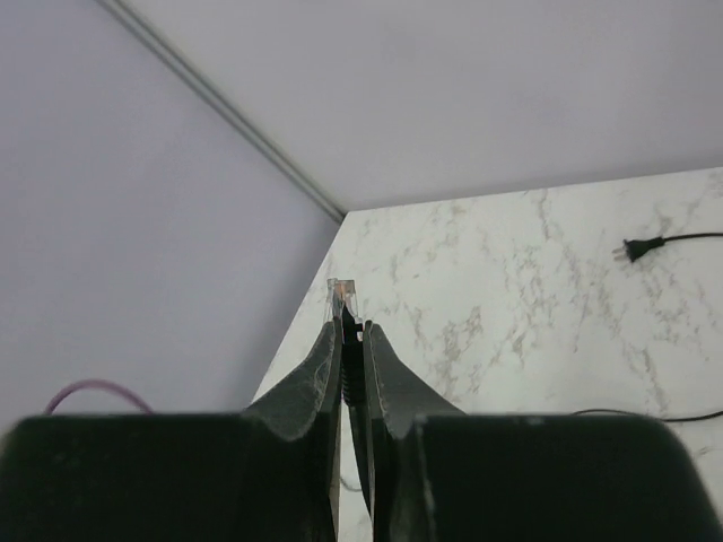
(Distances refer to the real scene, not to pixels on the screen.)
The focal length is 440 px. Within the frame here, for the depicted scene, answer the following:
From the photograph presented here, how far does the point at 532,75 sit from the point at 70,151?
27.91 inches

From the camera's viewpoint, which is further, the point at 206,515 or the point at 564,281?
the point at 564,281

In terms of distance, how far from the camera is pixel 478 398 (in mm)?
580

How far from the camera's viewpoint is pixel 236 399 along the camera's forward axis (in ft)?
3.046

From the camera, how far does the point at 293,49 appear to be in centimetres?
68.3

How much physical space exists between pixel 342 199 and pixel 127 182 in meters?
0.452

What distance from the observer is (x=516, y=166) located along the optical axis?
0.702 m

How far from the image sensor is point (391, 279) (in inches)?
32.34

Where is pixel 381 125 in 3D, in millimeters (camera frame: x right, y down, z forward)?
(37, -250, 756)

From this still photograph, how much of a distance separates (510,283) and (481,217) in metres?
0.159

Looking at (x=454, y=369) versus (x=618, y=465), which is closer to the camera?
(x=618, y=465)

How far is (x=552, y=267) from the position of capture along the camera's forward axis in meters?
0.615

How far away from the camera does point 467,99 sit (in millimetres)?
630

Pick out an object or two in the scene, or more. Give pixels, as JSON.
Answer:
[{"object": "clear plug", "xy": [341, 291]}]

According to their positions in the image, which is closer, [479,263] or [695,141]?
[695,141]

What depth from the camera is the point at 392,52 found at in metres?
0.612

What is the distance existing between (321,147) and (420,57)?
330 millimetres

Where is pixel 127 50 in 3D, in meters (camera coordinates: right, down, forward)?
(-0.405, -0.387, 0.763)
